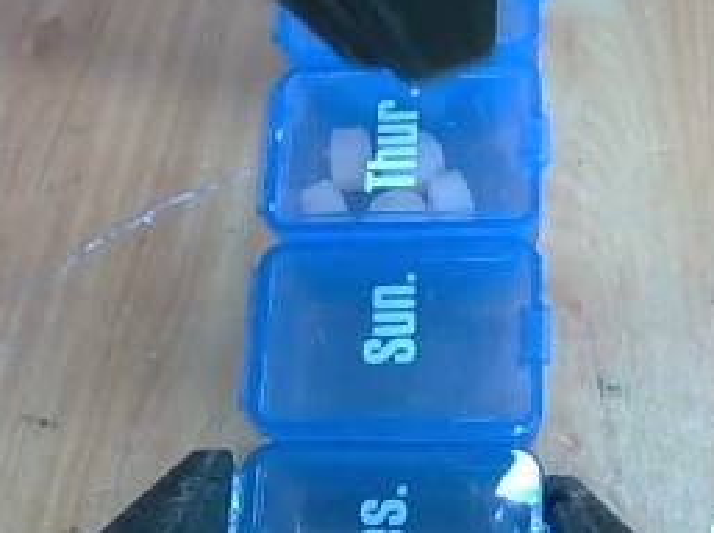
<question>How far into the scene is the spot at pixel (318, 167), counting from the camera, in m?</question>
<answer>0.153 metres</answer>
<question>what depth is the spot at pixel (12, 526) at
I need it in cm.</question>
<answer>16.1 centimetres</answer>
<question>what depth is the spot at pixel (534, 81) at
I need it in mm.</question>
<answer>155 millimetres</answer>
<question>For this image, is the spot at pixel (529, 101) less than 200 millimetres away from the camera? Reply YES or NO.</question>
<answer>YES</answer>
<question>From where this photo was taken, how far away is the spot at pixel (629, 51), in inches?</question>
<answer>7.1 inches</answer>
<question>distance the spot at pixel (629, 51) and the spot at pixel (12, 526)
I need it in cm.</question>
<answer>12.3 centimetres</answer>
